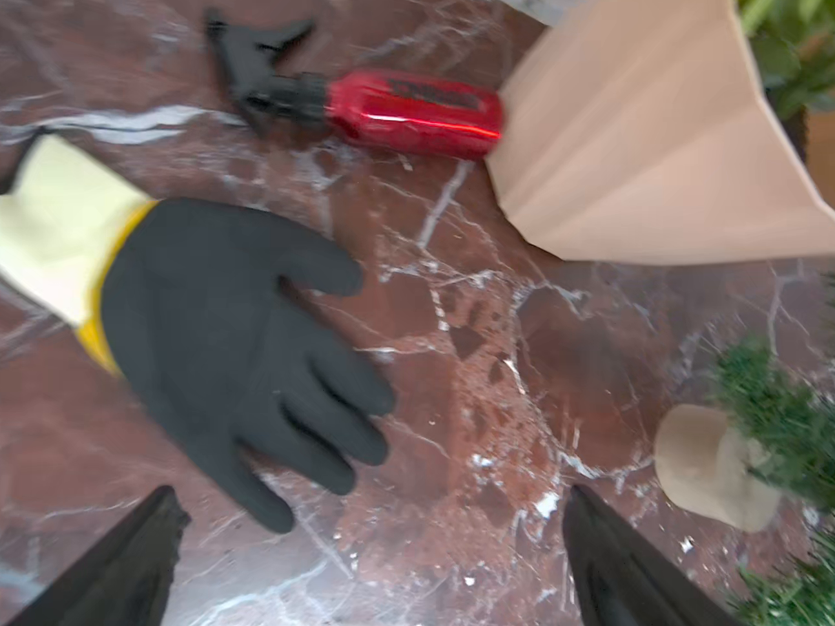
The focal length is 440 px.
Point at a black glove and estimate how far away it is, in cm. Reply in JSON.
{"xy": [237, 371], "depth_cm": 22.4}
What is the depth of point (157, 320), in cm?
21.4
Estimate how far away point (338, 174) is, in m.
0.291
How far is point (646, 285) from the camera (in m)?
0.388
